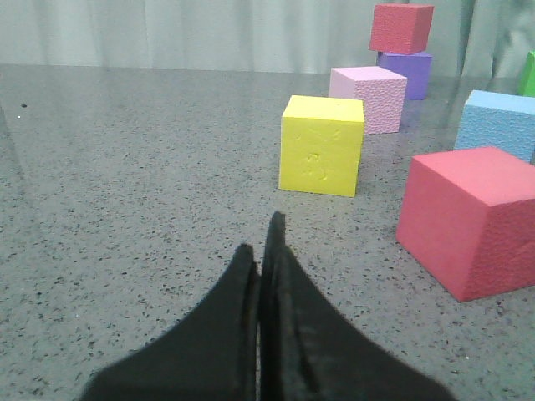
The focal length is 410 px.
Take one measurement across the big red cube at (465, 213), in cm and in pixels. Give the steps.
Actual size ≈ 8.9 cm
Endpoints: (465, 149), (465, 301)
Apparent size = 301 - 149 = 152 px
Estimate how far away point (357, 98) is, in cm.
42.6
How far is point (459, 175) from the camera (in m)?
0.220
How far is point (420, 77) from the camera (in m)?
0.567
